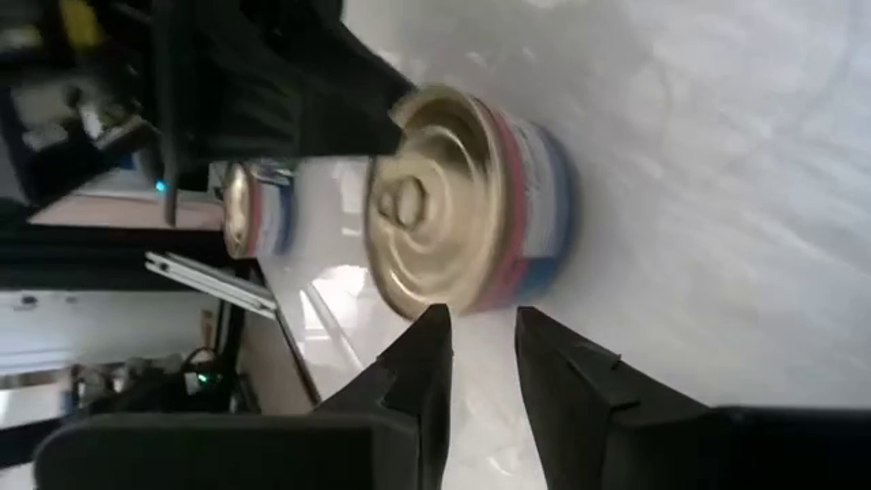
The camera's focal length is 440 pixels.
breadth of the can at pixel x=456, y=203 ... 3.5 inches
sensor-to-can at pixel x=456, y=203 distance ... 5.9 inches
